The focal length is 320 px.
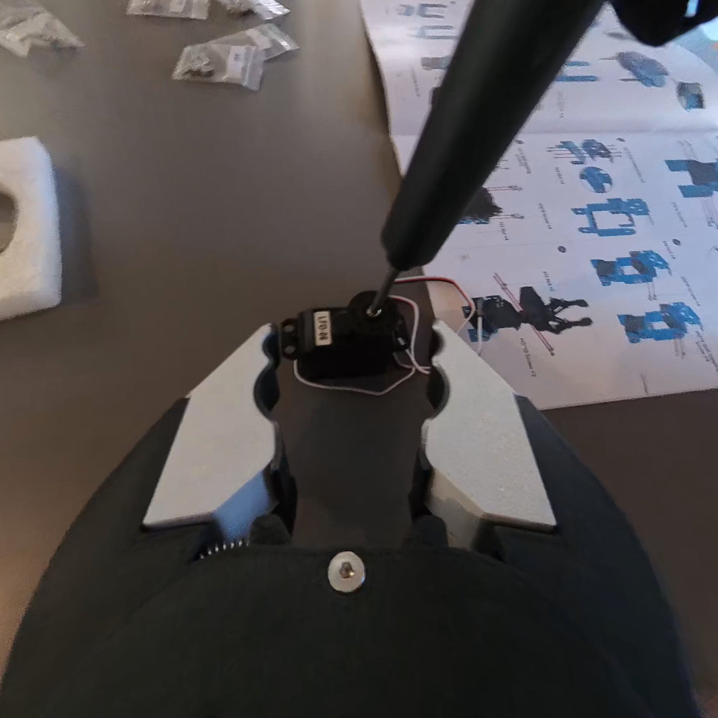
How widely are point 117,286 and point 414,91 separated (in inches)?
9.76

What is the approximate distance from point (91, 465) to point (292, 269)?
0.444 feet

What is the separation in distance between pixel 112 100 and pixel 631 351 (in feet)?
1.251

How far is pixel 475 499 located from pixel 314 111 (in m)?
0.280

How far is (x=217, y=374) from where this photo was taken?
0.100m

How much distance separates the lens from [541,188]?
22.1 centimetres

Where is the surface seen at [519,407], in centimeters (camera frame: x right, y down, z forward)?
(4.4, 1.3, 8.7)

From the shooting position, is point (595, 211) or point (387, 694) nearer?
point (387, 694)

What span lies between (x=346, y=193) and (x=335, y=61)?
14.7 centimetres

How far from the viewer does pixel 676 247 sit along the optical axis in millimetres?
213

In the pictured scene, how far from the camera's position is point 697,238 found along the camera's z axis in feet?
0.712

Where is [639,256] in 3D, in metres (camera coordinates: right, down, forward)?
(0.184, -0.068, 0.208)

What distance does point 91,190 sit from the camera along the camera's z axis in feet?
0.630

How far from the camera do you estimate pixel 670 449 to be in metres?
0.165

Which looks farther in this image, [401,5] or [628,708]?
[401,5]

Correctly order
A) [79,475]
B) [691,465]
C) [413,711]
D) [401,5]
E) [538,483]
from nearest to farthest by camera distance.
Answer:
[413,711], [538,483], [79,475], [691,465], [401,5]

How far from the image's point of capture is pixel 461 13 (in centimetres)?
29.8

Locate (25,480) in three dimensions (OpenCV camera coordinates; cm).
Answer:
(-14.4, 5.2, 13.6)

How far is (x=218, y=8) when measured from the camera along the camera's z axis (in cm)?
27.1

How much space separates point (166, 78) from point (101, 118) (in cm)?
6.0

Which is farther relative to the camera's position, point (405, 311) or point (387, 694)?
point (405, 311)

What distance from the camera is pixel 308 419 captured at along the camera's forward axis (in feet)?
0.510

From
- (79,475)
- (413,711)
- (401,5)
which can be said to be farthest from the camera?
(401,5)
